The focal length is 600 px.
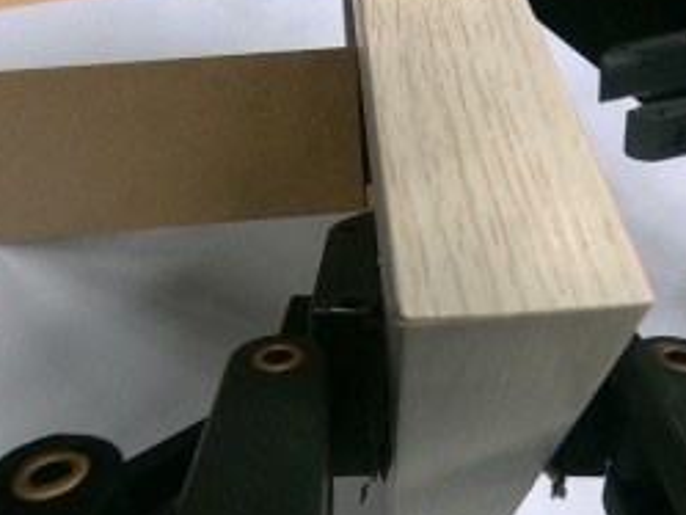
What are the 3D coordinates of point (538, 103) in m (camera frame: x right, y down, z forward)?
(0.024, -0.019, 0.070)

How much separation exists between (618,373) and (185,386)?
7.22 inches

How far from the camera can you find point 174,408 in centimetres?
22.2

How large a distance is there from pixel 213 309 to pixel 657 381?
0.670 ft

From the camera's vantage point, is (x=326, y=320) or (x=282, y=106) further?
(x=282, y=106)

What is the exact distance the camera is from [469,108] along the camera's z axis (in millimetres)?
69

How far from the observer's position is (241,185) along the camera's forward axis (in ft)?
0.696

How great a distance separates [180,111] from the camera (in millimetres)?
203

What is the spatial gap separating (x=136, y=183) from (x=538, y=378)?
182 mm

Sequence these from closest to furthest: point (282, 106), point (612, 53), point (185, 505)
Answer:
point (185, 505) < point (282, 106) < point (612, 53)

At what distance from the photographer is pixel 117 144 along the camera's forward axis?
0.209 metres

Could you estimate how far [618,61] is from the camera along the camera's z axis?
24.5 centimetres

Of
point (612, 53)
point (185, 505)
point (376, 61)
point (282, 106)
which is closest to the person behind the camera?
point (185, 505)

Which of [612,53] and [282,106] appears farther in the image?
[612,53]

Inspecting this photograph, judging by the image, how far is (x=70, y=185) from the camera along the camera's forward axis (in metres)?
0.217

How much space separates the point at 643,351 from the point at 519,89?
0.120ft

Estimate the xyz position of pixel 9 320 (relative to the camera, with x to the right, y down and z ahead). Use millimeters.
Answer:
(-118, 22, 222)

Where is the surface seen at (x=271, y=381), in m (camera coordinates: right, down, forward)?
(-0.008, 0.015, 0.072)

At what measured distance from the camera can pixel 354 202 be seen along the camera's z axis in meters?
0.211

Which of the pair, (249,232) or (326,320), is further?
(249,232)

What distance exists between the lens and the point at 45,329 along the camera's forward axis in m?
0.225

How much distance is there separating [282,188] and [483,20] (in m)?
0.137
